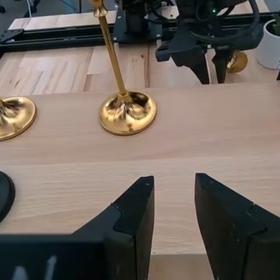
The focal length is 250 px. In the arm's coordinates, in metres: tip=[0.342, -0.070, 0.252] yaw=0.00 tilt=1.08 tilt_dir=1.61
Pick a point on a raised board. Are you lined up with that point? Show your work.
Raised board: at (214, 155)
Where the gripper would land, going straight down: (176, 268)
Gap right in the image ≈ 0.043 m
Gap up in the image ≈ 0.097 m
Image right, in the arm's axes = (cos(yaw), sin(yaw)) = (cos(0.00), sin(0.00)) = (1.000, 0.000)
Image up, in the arm's axes = (-sin(yaw), cos(yaw)) = (0.000, 1.000)
Move = gap right × image right + gap up × image up = 0.043 × (1.000, 0.000) + 0.097 × (0.000, 1.000) = (0.043, 0.097) m
New position = tip + move = (0.342, -0.070) + (0.043, 0.097) = (0.385, 0.027) m
Length of the move = √(0.043² + 0.097²) = 0.106 m
Lined up (within 0.02 m)? 0.106 ≥ 0.02, so no
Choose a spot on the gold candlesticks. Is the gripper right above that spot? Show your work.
Gold candlesticks: at (126, 109)
Where the gripper would land, going straight down: (176, 268)
Gap right in the image ≈ -0.047 m
Gap up in the image ≈ 0.154 m
Image right, in the arm's axes = (cos(yaw), sin(yaw)) = (cos(0.00), sin(0.00)) = (1.000, 0.000)
Image up, in the arm's axes = (-sin(yaw), cos(yaw)) = (0.000, 1.000)
Move = gap right × image right + gap up × image up = -0.047 × (1.000, 0.000) + 0.154 × (0.000, 1.000) = (-0.047, 0.154) m
New position = tip + move = (0.342, -0.070) + (-0.047, 0.154) = (0.295, 0.084) m
Length of the move = √((-0.047)² + 0.154²) = 0.161 m
Lined up (within 0.02 m)? 0.161 ≥ 0.02, so no
